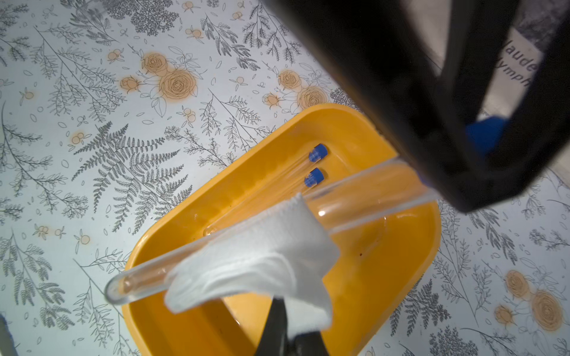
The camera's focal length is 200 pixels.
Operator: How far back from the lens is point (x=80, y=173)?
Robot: 269 mm
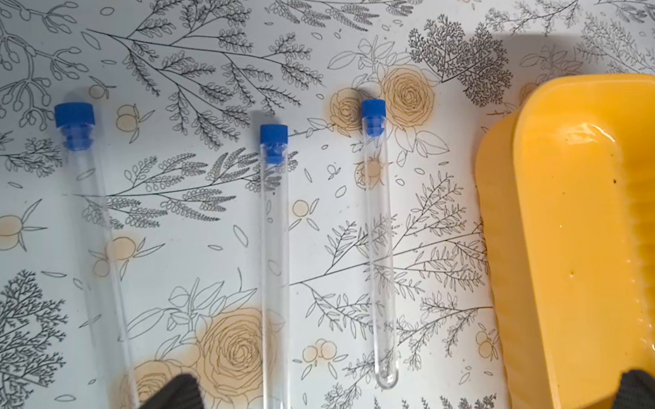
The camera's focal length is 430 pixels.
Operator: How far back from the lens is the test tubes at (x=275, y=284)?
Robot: 251 mm
